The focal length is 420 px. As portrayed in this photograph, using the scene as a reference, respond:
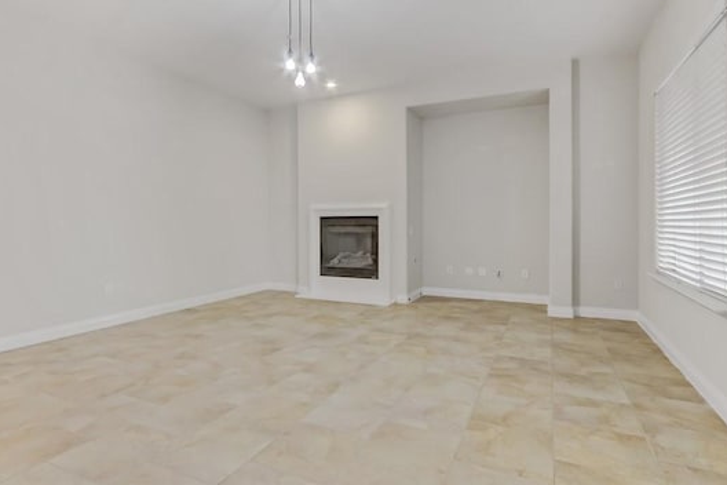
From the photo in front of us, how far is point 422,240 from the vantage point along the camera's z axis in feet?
20.9

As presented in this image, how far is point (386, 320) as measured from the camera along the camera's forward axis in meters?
4.77

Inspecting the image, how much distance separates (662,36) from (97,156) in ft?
18.0

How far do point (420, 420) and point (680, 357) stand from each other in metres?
2.16

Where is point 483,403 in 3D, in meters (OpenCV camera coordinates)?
(0.72, 0.96, 2.59)

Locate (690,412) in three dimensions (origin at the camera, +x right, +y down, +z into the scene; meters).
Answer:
(1.86, 0.97, 2.52)

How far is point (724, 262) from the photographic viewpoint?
2494 mm

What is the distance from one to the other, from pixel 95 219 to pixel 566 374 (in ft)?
15.0

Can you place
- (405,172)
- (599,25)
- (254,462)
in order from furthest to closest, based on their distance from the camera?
(405,172)
(599,25)
(254,462)

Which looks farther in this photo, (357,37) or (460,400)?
(357,37)

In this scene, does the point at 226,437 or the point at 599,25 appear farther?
the point at 599,25

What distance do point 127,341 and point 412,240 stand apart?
3667mm

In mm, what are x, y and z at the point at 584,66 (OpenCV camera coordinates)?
(2519, -2011, 4852)

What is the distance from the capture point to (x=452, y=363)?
332cm

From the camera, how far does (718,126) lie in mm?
2587

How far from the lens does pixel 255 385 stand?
2852mm

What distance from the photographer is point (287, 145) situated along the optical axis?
6816 mm

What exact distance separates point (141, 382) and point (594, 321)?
4.41 m

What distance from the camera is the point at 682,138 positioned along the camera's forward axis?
10.6ft

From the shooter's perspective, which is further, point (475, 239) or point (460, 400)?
point (475, 239)

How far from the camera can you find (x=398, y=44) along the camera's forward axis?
438cm

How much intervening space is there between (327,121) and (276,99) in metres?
0.90

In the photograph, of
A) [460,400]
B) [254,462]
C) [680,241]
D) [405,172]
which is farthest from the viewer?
[405,172]
